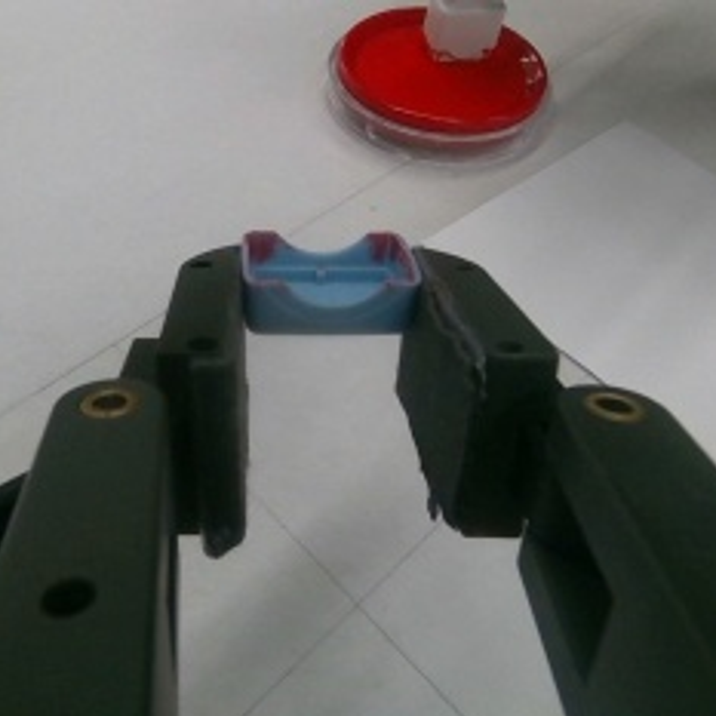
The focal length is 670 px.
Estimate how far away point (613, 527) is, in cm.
6.4
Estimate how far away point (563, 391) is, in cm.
8.2
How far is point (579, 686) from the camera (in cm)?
6.9
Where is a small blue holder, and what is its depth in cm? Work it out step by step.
Position in the image: (364, 299)
Edges: (244, 282), (419, 282)
Apparent size = 419 − 244 = 175 px
Actual size ≈ 2.8 cm
Depth = focal length × actual size / apparent size = 670 × 2.8 / 175 = 10.7 cm
